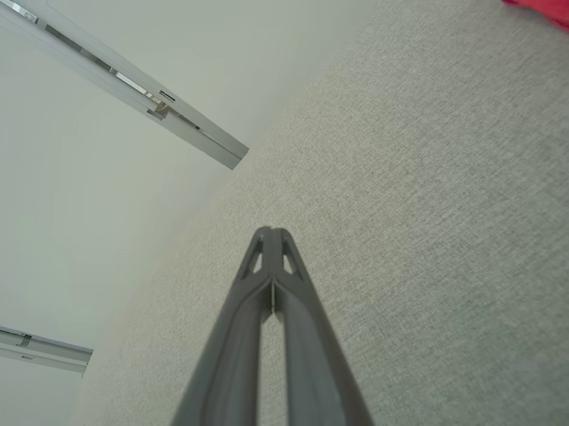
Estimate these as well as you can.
[request] camera to the spot at column 42, row 171 distance pls
[reply] Close to 64.5cm.
[request] How far does the camera sit from the spot at column 382, row 186?
[reply] Around 19.7cm.
[request] How much further away from here is the spot at column 383, row 97 than the spot at column 517, row 73?
[reply] It's 7.3cm farther away.
[request] 20cm — is the spot at column 203, row 262 closer than that to the camera?
[reply] Nope.
